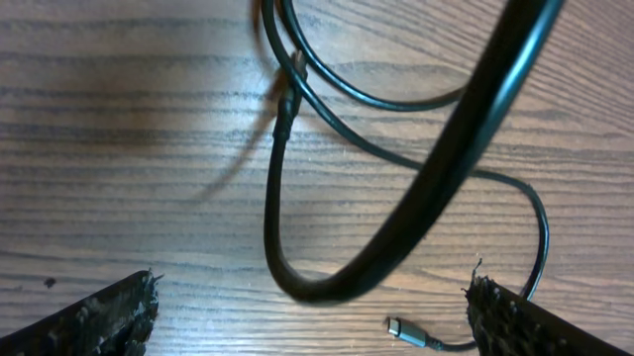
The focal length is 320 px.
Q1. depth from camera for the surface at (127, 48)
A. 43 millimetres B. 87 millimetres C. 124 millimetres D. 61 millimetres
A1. C

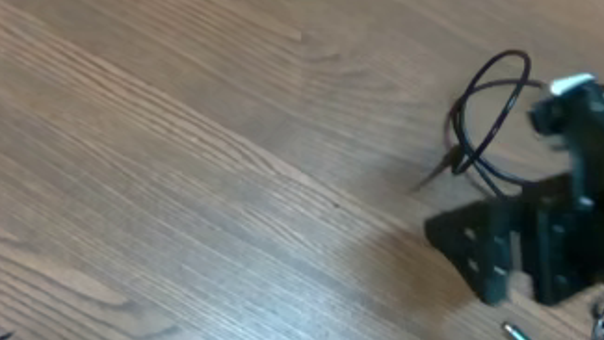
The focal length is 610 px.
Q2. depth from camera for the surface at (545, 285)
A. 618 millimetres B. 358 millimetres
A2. B

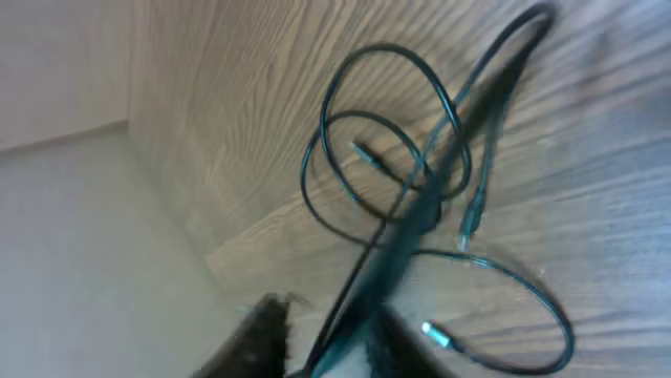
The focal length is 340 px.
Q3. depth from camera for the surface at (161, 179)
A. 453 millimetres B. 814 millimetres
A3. B

